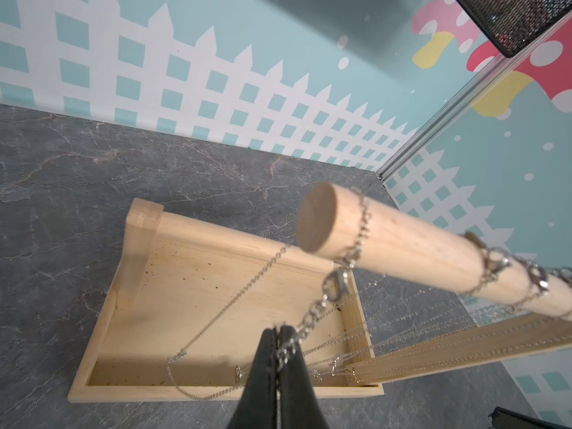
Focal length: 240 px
Camera-to-surface at (338,48) range?
A. 77 cm
B. 42 cm
C. 140 cm
D. 23 cm
=> B. 42 cm
Determine the additional camera distance of the surface at (50,243) over the surface at (473,265).
A. 24 cm
B. 14 cm
=> B. 14 cm
For the surface at (139,90) and the surface at (161,23), how much farther from the camera is the first?
A. 3 cm
B. 10 cm
C. 5 cm
=> C. 5 cm
Let me know the depth of the surface at (363,347).
A. 17 cm
B. 59 cm
C. 32 cm
D. 9 cm
=> C. 32 cm
